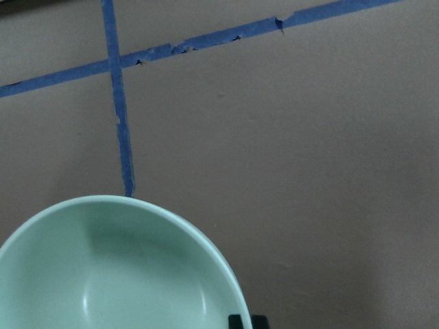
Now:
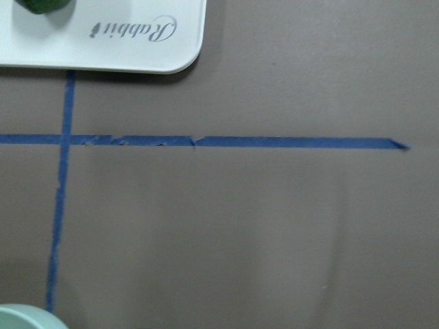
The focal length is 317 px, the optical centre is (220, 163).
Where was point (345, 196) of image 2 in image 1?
out of view
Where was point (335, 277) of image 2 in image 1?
out of view
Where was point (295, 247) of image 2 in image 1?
out of view
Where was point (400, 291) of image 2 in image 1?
out of view
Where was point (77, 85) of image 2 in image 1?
out of view
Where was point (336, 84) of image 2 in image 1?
out of view
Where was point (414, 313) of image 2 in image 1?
out of view
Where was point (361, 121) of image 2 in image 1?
out of view
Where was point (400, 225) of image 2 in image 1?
out of view
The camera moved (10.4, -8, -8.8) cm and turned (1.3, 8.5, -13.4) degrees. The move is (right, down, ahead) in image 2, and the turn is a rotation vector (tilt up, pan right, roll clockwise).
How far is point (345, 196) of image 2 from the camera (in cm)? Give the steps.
Same point in image 1: out of view, so can't triangulate
Depth by eye ≈ 29.9 cm
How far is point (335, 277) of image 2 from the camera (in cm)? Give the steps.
Same point in image 1: out of view, so can't triangulate
Depth by eye ≈ 29.2 cm
